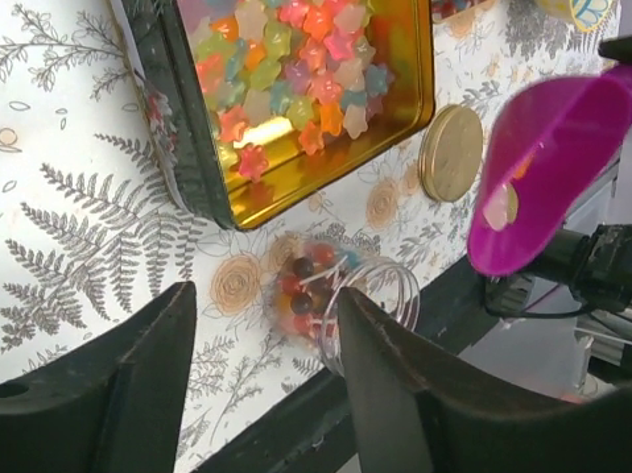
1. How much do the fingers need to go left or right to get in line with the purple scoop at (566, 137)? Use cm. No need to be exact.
Approximately 14 centimetres right.
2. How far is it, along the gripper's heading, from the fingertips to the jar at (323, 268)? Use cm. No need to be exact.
12 centimetres in the pointing direction.
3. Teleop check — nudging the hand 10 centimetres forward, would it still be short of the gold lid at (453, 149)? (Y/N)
Y
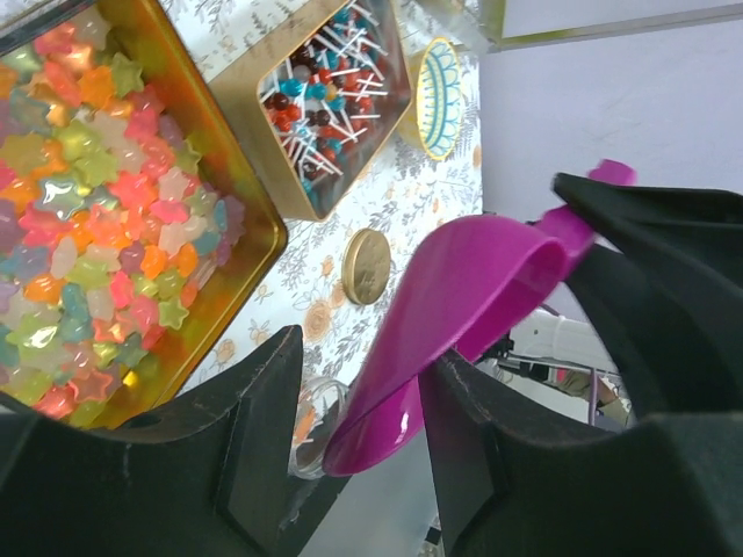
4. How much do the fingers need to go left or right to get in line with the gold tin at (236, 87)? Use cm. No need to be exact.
Approximately 8 centimetres left.
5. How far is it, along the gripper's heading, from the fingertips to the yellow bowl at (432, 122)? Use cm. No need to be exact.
40 centimetres in the pointing direction.
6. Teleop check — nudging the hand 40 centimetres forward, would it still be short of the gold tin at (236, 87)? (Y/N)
N
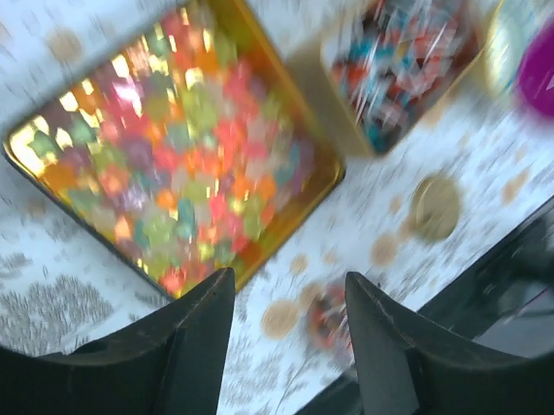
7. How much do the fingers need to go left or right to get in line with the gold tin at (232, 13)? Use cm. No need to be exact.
Approximately 4 centimetres left.
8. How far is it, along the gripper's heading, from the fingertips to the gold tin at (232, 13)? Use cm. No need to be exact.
20 centimetres in the pointing direction.
